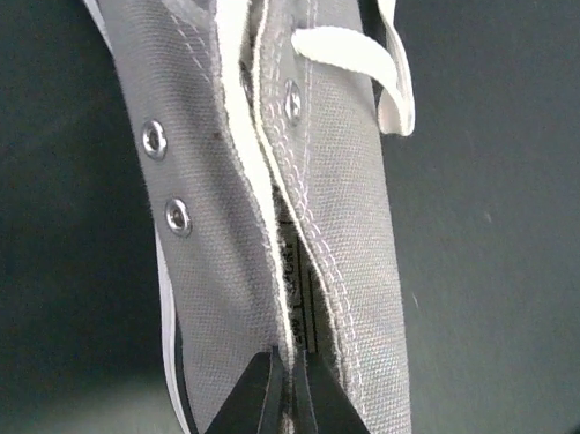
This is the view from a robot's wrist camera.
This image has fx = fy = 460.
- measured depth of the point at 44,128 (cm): 13.0
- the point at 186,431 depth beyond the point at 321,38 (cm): 4.0
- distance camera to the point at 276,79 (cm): 8.7
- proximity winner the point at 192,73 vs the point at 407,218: point at 192,73
